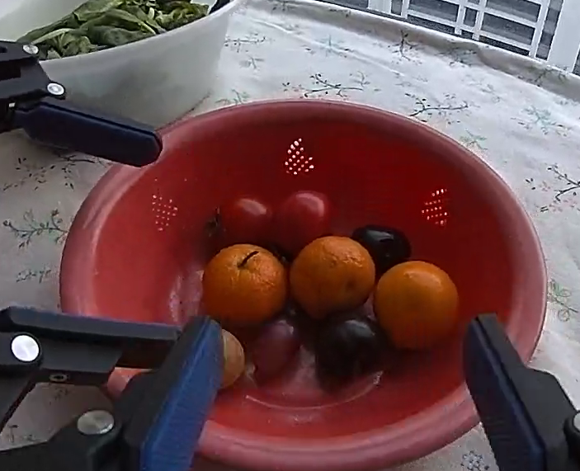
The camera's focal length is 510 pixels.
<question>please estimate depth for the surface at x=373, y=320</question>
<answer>I'd say 204 mm.</answer>
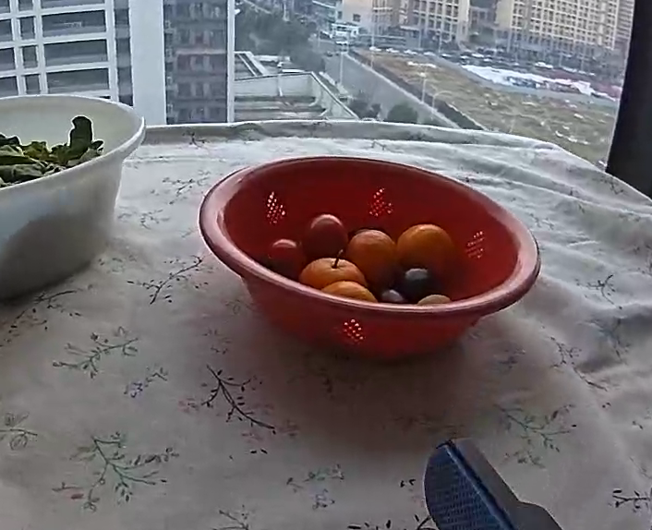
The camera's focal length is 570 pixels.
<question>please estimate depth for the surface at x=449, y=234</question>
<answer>I'd say 384 mm.</answer>
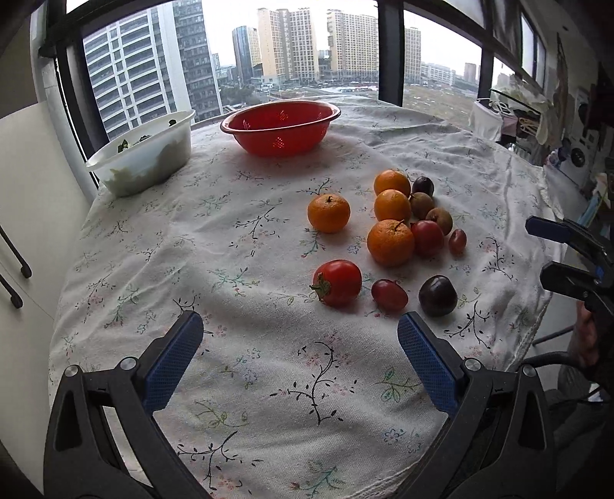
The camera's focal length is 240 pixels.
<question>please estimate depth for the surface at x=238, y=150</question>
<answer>I'd say 379 mm.</answer>
